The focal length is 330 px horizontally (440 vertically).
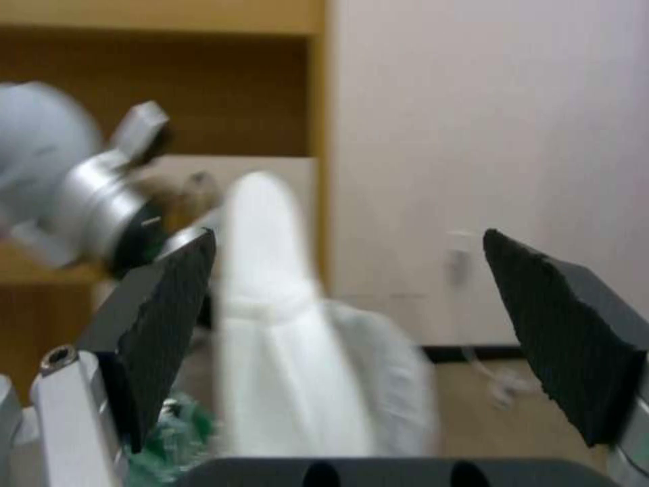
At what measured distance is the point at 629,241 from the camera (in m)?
1.27

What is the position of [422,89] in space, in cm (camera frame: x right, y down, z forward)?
(34.1, -41.0, 114.6)

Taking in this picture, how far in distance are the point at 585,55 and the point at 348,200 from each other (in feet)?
3.03

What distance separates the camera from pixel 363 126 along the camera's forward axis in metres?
1.16

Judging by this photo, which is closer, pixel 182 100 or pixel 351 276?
pixel 182 100

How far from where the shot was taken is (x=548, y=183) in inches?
47.88

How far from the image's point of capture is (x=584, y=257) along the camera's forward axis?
4.130ft

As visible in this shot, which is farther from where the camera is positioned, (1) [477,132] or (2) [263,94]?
(1) [477,132]

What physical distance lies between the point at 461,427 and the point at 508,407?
0.667ft

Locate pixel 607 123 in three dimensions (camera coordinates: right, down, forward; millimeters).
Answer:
(1039, -339, 1199)

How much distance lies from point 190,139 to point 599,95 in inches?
55.00

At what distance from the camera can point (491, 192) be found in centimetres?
120.9

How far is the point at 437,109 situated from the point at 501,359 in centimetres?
77.2

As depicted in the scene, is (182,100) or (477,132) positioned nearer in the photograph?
(182,100)

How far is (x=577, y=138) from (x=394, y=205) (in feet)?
2.31

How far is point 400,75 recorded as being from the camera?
1137 millimetres

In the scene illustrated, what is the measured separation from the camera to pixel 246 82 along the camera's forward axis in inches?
30.35

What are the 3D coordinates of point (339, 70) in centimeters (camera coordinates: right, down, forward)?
(5.0, -43.4, 108.5)

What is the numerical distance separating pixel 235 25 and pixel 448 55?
924mm

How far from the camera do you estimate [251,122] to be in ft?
2.64

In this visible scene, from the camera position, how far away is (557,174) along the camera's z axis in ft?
3.98
